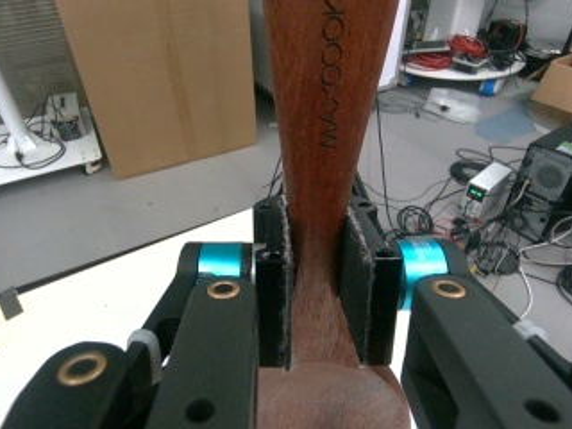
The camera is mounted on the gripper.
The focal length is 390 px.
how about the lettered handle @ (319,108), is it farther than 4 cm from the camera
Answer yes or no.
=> yes
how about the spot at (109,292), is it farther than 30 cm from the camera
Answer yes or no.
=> yes
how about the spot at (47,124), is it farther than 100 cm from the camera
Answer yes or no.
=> yes
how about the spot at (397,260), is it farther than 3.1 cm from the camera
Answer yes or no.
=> yes
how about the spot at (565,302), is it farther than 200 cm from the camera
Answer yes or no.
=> no
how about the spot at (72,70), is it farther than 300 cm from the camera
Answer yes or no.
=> no
